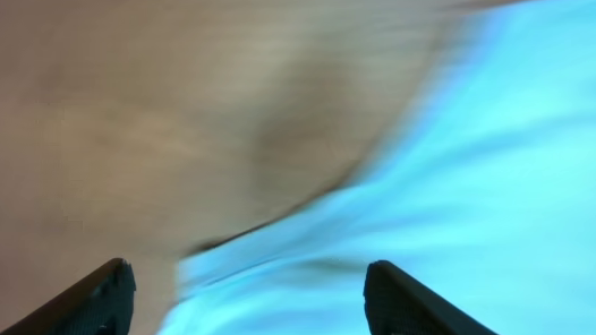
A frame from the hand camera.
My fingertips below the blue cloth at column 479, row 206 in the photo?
yes
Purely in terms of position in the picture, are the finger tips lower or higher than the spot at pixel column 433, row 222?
lower
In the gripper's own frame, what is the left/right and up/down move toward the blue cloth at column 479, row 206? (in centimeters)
right: 11.3 centimeters / down: 3.1 centimeters
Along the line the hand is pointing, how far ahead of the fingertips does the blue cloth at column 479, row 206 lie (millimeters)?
~79 millimeters
